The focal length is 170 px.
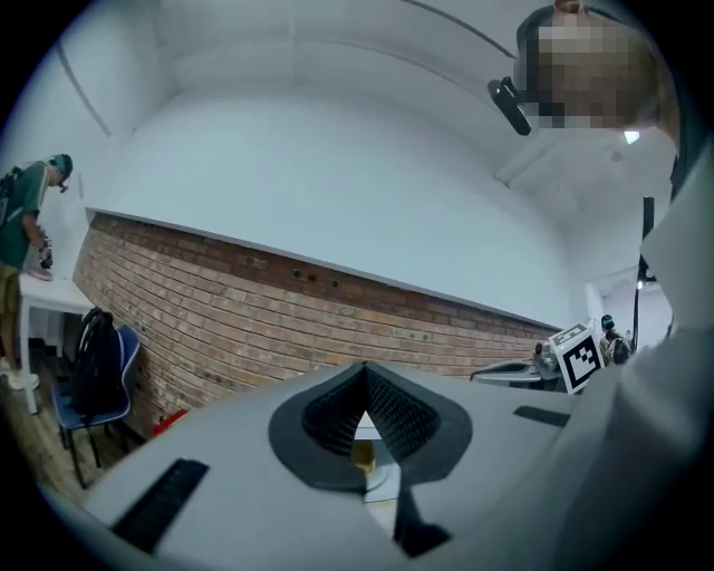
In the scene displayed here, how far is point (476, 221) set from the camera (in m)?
1.014

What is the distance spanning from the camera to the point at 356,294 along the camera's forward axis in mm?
848

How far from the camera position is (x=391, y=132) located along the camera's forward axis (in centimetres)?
102.9

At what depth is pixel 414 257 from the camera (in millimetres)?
814

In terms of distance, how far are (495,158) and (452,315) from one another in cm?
192.3

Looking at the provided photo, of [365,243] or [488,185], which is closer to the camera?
[365,243]

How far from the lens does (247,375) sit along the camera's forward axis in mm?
642

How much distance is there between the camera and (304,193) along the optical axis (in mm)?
750

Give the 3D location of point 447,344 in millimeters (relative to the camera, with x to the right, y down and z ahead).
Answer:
(529, 361, 910)

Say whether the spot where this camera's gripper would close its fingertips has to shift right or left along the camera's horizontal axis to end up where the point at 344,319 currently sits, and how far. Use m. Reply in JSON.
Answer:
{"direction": "left", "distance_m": 0.082}

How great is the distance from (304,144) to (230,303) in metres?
0.995

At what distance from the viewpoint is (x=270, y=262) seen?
784 millimetres

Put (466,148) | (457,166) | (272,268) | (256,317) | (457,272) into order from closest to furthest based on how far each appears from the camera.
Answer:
(256,317) < (272,268) < (457,272) < (457,166) < (466,148)

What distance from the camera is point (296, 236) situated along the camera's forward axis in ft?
2.283

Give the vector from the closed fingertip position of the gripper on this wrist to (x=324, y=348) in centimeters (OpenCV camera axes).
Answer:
(-17.4, 25.1, 64.5)

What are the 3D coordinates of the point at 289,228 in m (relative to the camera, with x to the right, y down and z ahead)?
(-0.310, -0.249, 0.697)

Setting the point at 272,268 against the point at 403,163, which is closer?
the point at 272,268

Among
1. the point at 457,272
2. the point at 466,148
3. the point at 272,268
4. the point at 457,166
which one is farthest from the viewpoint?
the point at 466,148

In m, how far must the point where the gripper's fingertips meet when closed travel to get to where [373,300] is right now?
0.756

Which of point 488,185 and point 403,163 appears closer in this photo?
point 403,163

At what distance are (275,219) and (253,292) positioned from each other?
0.362 m

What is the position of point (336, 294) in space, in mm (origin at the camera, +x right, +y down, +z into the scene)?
(-114, 55, 825)

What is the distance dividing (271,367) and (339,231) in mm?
704

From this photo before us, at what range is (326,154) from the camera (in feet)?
2.747

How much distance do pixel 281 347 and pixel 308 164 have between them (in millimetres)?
961

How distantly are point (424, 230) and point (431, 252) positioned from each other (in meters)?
0.132

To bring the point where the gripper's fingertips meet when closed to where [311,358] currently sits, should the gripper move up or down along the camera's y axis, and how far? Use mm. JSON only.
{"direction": "down", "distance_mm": 295}
